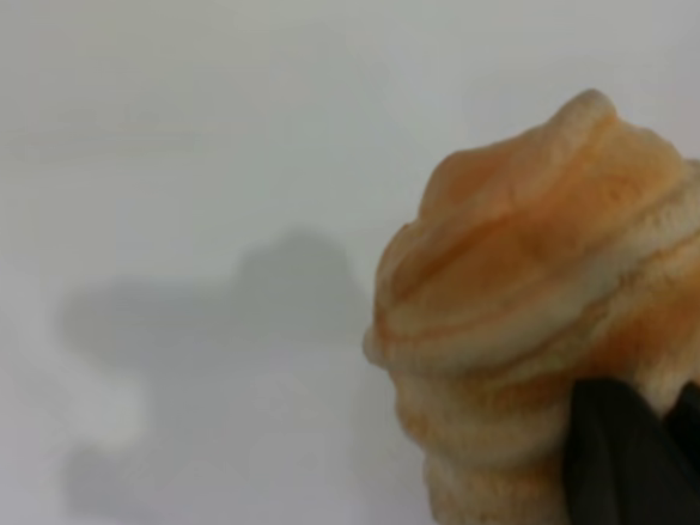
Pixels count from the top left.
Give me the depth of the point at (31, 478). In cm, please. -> approximately 28.1 cm
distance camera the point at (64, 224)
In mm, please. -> approximately 295 mm
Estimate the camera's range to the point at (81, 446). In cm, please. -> approximately 28.6 cm
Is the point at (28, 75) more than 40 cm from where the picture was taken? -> no
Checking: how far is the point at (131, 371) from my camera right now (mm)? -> approximately 293 mm
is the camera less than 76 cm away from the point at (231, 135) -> yes
